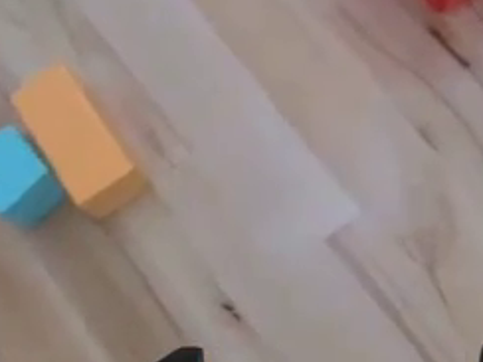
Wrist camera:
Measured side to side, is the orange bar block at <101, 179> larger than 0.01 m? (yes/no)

Yes

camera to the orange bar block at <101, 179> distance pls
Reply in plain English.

The orange bar block at <101, 179> lies at roughly 0.270 m from the camera.

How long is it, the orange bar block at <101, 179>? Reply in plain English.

Judging from the image, the orange bar block at <101, 179> is about 0.067 m long.

